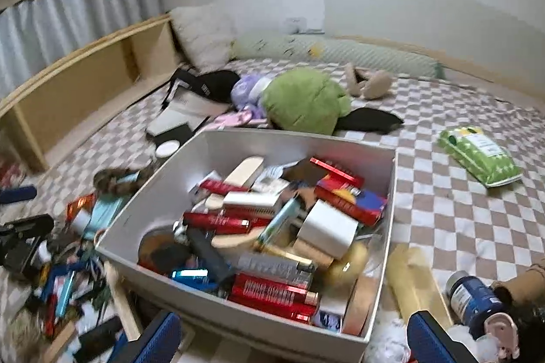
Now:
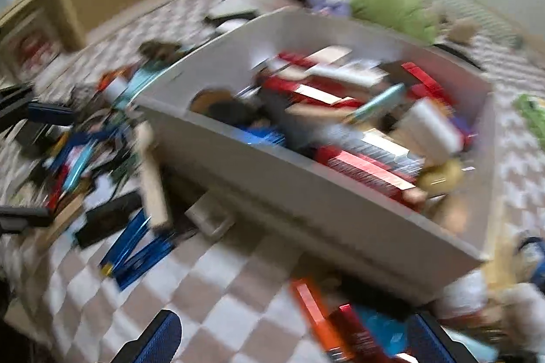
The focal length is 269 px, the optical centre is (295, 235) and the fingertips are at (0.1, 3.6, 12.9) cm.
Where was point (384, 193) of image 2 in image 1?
[288, 303]
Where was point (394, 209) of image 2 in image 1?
[292, 323]
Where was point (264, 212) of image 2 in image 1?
[211, 326]
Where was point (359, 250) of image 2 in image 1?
[285, 347]
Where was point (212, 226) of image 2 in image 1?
[177, 340]
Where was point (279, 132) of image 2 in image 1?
[205, 268]
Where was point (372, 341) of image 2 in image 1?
out of view
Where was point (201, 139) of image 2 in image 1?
[151, 282]
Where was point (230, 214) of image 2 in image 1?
[190, 329]
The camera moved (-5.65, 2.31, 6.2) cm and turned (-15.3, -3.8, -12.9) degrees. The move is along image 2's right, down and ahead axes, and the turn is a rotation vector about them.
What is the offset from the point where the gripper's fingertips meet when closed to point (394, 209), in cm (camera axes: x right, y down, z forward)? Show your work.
Match in image 1: (292, 323)
Lens distortion: too large to triangulate
Depth by eye: about 13.8 cm
Right of the camera: about 5.4 cm
Down from the camera: about -1.4 cm
Offset = (right, down, depth) - fingertips = (5.4, -1.4, 13.8) - (0.1, 3.6, 12.9) = (5.3, -5.0, 0.9) cm
Is that point where the fingertips would close? no
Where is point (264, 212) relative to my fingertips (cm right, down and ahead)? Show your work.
Match in image 1: (211, 326)
Lens distortion: too large to triangulate
Depth by eye: about 22.8 cm
Right of the camera = (x - centre x) * depth / focal length = (264 - 295) * 22.8 / 269 = -2.6 cm
Down from the camera = (y - centre y) * depth / focal length = (212 - 235) * 22.8 / 269 = -1.9 cm
Offset = (right, down, depth) - fingertips = (-2.6, -1.9, 22.8) - (0.1, 3.6, 12.9) = (-2.7, -5.5, 9.9) cm
Is that point where the fingertips would close? no
